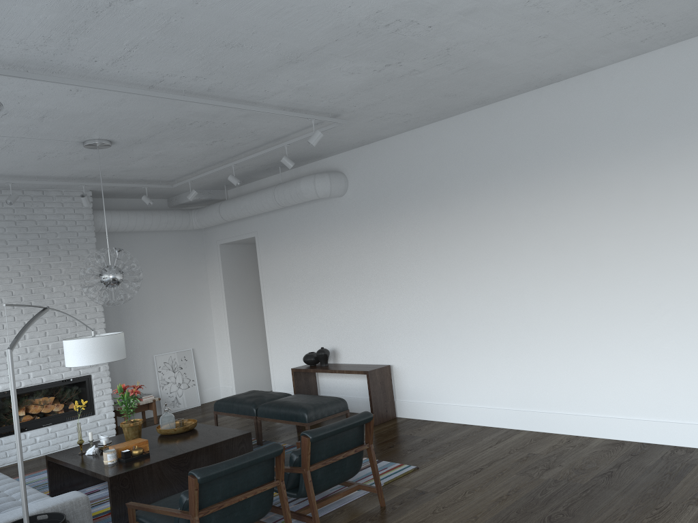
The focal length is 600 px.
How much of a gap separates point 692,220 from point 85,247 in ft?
22.4

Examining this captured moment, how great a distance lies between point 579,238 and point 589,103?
118cm

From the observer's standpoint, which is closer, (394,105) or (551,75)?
(551,75)

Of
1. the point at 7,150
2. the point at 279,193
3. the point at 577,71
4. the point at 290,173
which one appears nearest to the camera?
the point at 577,71

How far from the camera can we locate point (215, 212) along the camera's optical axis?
869 cm

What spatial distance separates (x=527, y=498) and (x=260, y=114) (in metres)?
3.79

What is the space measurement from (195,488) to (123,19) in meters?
2.62

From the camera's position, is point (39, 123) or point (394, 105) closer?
point (39, 123)

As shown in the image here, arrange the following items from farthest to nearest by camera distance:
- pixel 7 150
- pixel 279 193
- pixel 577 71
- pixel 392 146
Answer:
pixel 279 193
pixel 392 146
pixel 7 150
pixel 577 71

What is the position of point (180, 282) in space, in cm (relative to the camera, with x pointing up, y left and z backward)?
(-32, 261, -936)

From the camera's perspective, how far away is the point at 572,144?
5415 mm

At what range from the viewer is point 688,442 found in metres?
4.88

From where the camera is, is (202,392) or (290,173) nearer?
(290,173)

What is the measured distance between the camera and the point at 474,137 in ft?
20.1

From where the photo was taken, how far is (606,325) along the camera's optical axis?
209 inches

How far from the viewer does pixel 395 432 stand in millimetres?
6411

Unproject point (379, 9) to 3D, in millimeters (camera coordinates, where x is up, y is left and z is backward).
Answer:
(1481, -178, -3545)

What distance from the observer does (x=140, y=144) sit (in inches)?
234

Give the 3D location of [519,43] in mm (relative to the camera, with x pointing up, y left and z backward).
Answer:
(1582, -1240, -4390)

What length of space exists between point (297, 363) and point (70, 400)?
288 cm

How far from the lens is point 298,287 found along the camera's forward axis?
818cm

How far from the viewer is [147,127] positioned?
17.7ft

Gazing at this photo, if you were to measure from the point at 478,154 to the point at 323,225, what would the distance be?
2.42m
